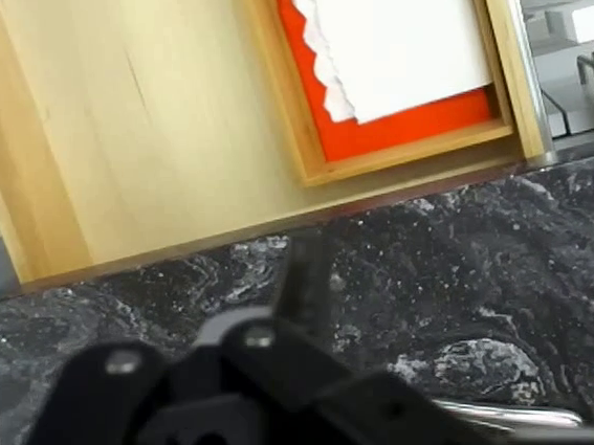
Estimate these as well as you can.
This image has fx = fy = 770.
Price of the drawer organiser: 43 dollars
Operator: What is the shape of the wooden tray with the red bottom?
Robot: Rectangular
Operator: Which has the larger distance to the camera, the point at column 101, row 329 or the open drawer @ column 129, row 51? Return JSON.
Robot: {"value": "open drawer @ column 129, row 51"}
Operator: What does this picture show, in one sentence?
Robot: A blurry dark gripper hovers over a dark speckled countertop beside an open wooden drawer holding a red-bottomed tray with white sheets or cloths in it.
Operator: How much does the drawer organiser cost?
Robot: 43 dollars
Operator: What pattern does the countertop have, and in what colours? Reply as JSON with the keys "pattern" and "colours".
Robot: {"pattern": "marbled, with swirls and speckles", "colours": ["black", "grey", "white"]}
